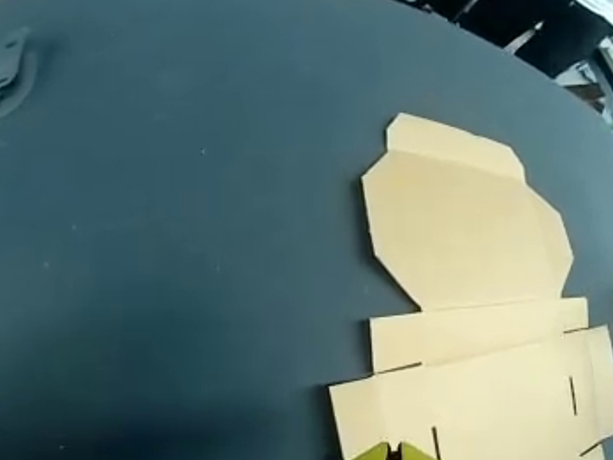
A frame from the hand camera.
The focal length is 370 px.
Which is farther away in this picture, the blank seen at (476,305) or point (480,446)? the blank seen at (476,305)
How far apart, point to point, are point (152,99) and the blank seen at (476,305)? 12.1 inches
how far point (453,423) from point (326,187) 7.9 inches
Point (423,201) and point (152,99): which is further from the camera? point (423,201)
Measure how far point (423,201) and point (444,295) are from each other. 3.2 inches
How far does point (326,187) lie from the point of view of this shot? 10.7 inches
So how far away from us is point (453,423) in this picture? 9.1 inches
